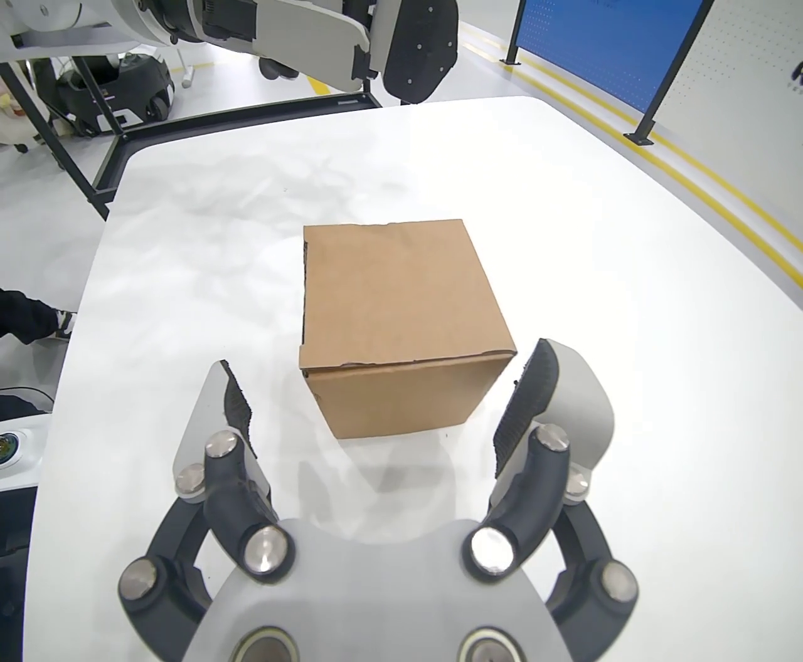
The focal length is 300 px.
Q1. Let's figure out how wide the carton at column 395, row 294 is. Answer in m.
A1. That'd be about 0.08 m.

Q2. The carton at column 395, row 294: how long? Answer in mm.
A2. It comes to about 115 mm.

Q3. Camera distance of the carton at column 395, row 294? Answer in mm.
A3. The depth is 127 mm.

